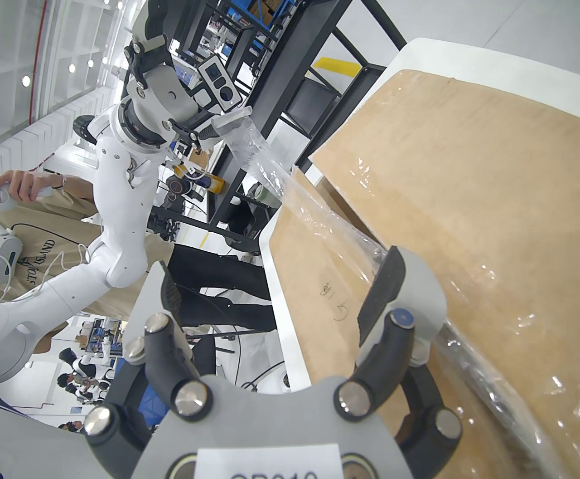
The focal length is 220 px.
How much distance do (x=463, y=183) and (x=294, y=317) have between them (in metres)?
0.178

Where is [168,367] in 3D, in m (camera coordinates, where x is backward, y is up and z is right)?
(-0.062, -0.039, -0.035)

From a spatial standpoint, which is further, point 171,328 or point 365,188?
point 365,188

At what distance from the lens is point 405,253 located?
0.091 m

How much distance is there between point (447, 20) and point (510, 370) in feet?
5.394

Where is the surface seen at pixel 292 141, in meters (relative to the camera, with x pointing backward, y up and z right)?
(-1.940, 0.850, 0.033)

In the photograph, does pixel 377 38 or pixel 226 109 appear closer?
pixel 226 109

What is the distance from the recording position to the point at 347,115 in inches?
33.24

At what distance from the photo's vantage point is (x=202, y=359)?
1131 millimetres

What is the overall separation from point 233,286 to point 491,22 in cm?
165.5

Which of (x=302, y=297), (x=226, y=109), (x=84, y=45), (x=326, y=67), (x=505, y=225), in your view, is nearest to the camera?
(x=505, y=225)

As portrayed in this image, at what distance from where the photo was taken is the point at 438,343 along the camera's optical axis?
0.103m

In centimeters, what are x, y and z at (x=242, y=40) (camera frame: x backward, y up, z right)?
(-141.5, 135.9, -32.1)

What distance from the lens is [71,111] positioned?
3815 millimetres

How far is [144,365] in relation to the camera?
71mm

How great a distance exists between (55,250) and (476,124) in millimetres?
1085

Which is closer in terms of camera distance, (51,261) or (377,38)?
(51,261)

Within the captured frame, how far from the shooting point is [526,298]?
0.084m

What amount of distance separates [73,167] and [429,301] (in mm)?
5888

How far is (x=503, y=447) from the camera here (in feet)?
0.247

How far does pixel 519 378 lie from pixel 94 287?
581 millimetres

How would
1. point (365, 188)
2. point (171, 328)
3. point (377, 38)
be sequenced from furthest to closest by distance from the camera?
1. point (377, 38)
2. point (365, 188)
3. point (171, 328)

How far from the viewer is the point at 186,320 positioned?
2.891ft
